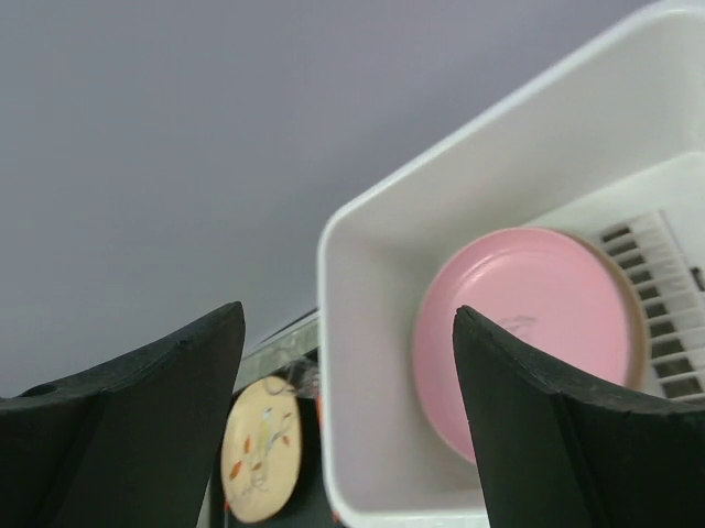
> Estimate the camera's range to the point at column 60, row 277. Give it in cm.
51.4 cm
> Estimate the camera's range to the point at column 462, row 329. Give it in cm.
13.3 cm
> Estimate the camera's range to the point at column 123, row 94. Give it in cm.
32.2 cm
